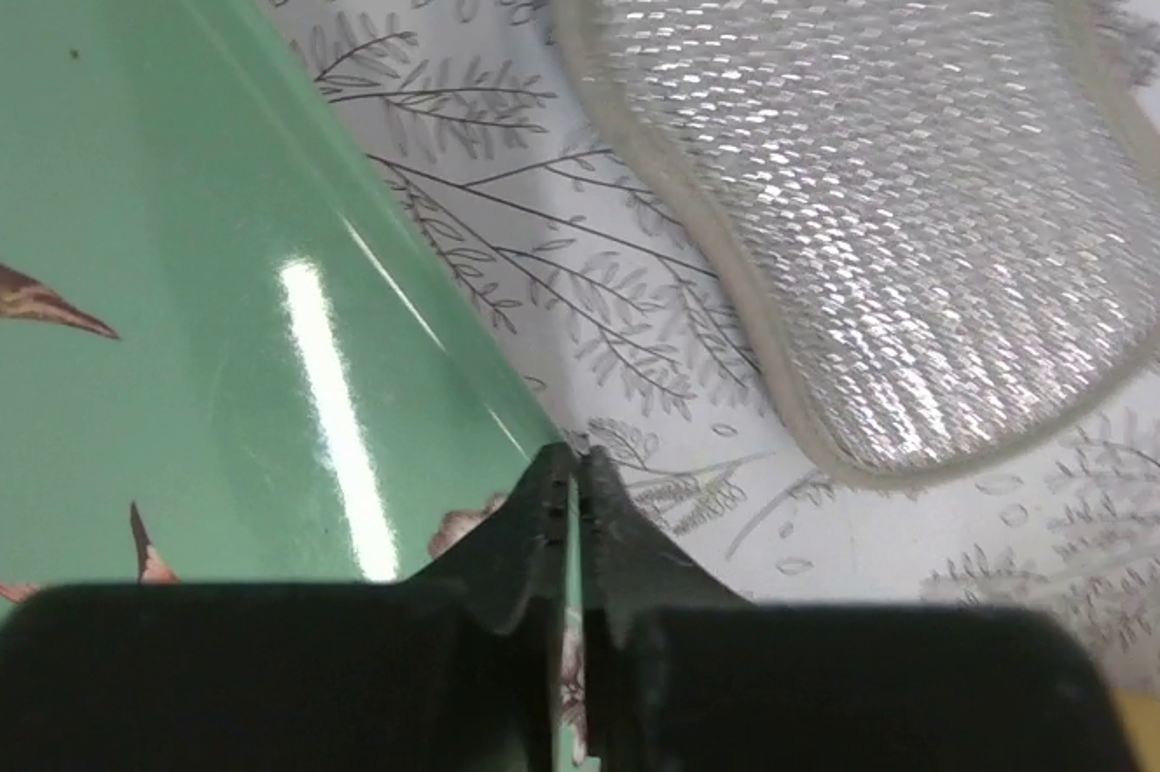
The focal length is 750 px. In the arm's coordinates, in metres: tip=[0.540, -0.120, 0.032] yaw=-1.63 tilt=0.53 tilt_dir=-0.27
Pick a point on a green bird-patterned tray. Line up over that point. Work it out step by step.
Green bird-patterned tray: pixel (102, 283)
Spot straight below the gripper: (561, 415)
Error right in the image ~ -0.090 m
Error up in the image ~ 0.033 m
Image right, in the arm's axes = (cos(yaw), sin(yaw)) = (cos(-1.63), sin(-1.63)) = (-0.059, -0.998)
Image up, in the arm's axes = (-sin(yaw), cos(yaw)) = (0.998, -0.059)
Move = error right * image right + error up * image up = -0.090 * (-0.059, -0.998) + 0.033 * (0.998, -0.059) = (0.038, 0.088) m
New position = tip + move = (0.540, -0.120) + (0.038, 0.088) = (0.578, -0.032) m
Distance to move = sqrt(0.038**2 + 0.088**2) = 0.096 m
Lined up to begin with (within 0.02 m)? 0.096 >= 0.02, so no
